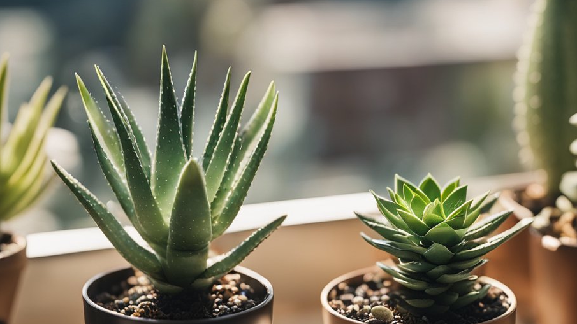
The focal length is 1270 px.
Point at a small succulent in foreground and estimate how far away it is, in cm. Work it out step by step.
Location: (176, 179)
Edge pixels: (171, 291), (195, 56)
Span in the image = sqrt((195 - 171)^2 + (291 - 56)^2) = 236 px
Physical span ≈ 11.2 cm
Depth = focal length * physical span / span in the image = 1270 * 11.2 / 236 = 60.3 cm
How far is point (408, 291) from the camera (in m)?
0.632
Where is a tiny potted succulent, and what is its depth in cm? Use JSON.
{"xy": [175, 277], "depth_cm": 60.7}
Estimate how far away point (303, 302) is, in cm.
81.6
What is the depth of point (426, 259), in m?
0.608
